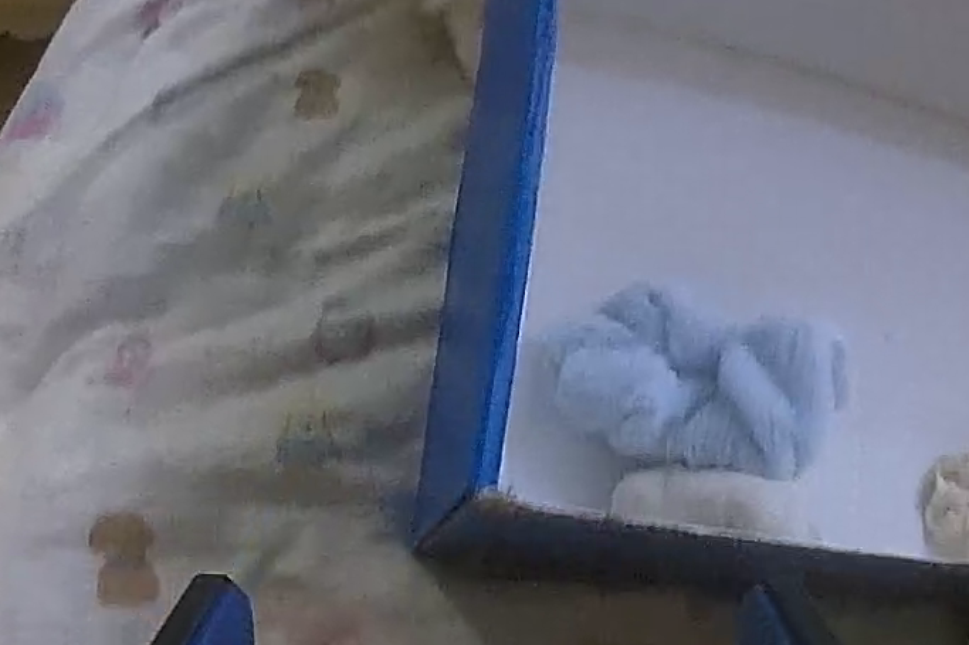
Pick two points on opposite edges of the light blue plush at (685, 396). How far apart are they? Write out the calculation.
Real size ≈ 4.8 cm
Edges: (670, 464), (705, 313)
Apparent size = √((705 - 670)² + (464 - 313)²) = 155 px
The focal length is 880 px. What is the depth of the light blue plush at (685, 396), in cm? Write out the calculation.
Distance from the camera = focal length · real size / apparent size = 880 · 4.8 / 155 = 27.3 cm
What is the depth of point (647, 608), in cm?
26.1
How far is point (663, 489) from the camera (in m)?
0.25
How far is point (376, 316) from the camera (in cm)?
29.2
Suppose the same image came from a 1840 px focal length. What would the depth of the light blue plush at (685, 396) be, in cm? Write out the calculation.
Distance from the camera = focal length · real size / apparent size = 1840 · 4.8 / 155 = 57.0 cm
